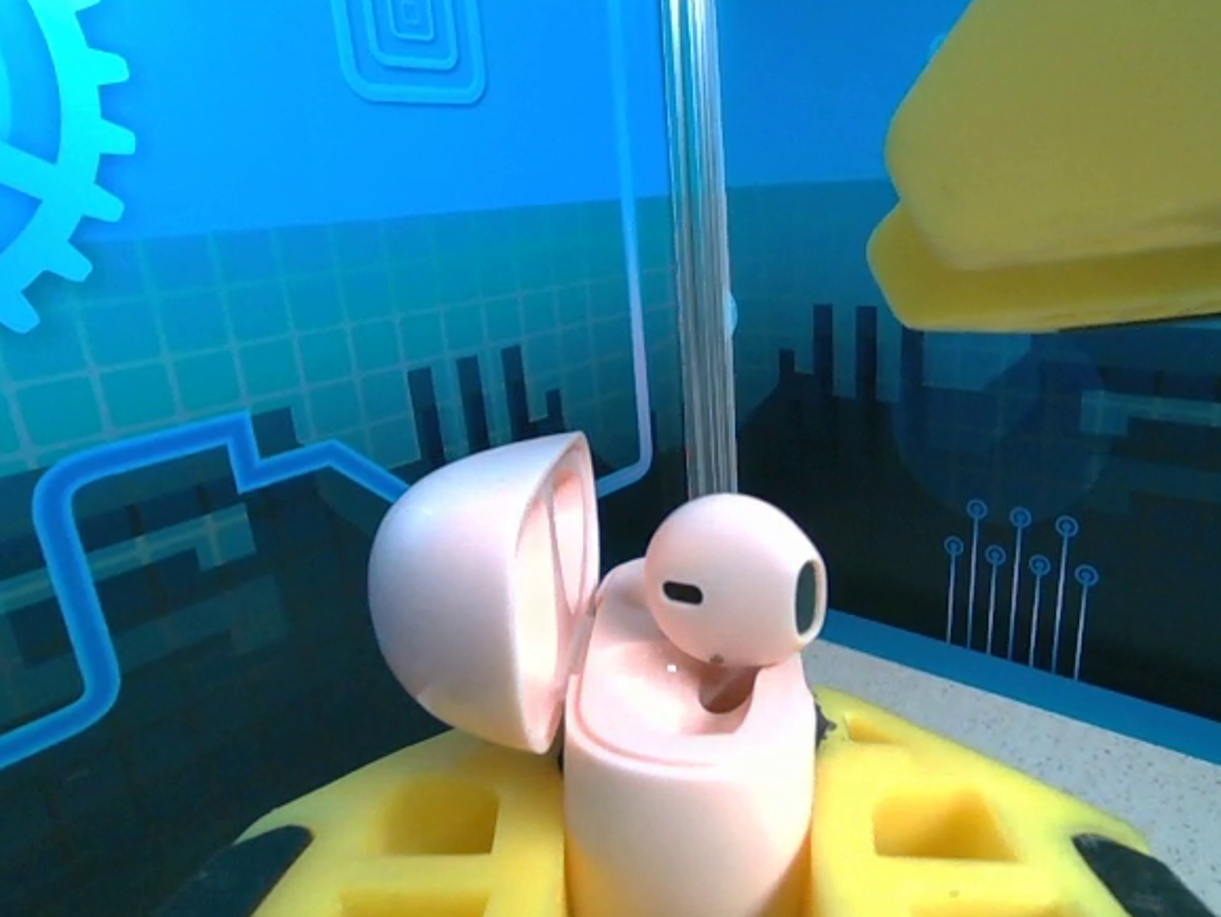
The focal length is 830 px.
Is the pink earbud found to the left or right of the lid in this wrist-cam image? Right.
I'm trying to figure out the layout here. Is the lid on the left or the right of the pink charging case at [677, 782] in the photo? Left.
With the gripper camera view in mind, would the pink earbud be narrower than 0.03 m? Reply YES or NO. YES.
